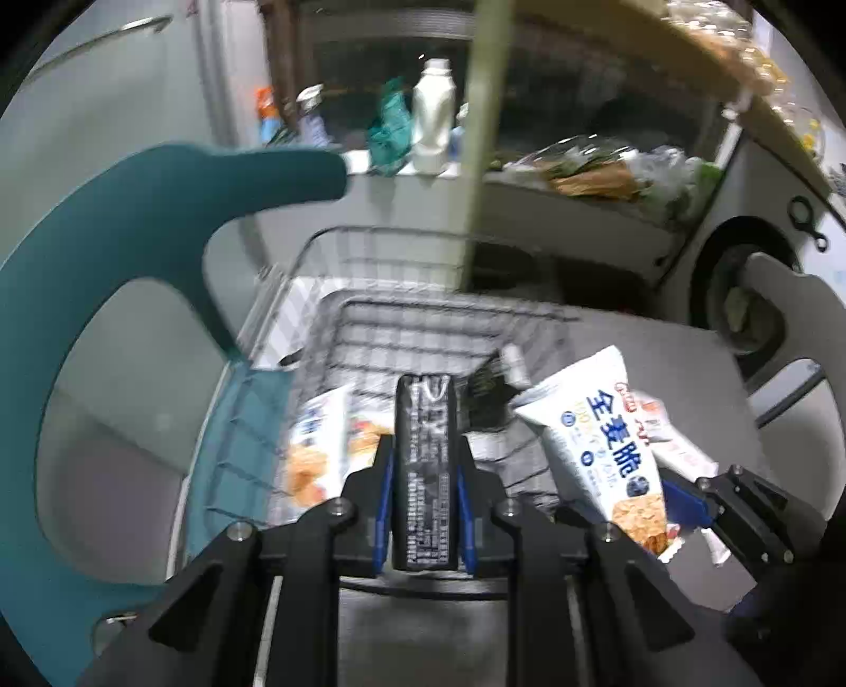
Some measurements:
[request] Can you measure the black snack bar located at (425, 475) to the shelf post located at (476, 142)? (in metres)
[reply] 0.399 metres
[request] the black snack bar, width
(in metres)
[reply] 0.018 metres
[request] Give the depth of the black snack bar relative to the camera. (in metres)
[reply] 0.089 metres
